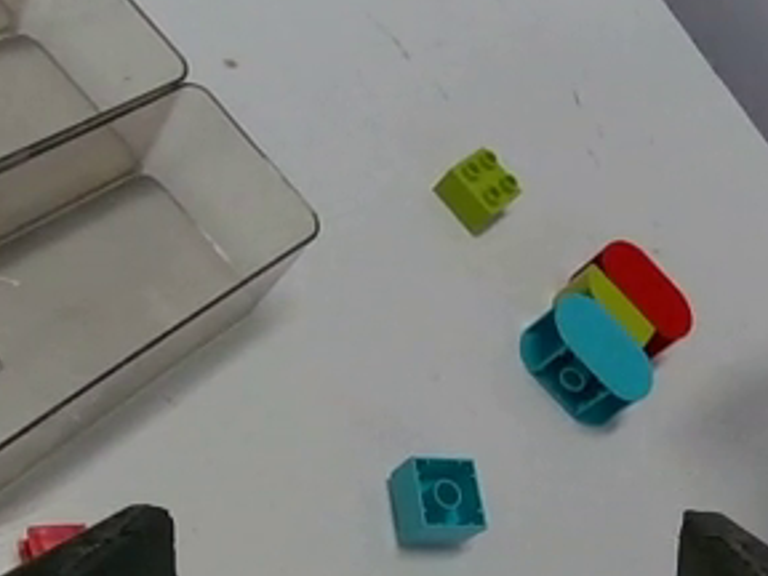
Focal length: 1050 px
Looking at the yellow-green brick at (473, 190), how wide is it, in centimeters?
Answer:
3.4
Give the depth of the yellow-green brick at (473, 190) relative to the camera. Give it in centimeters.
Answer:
53.1
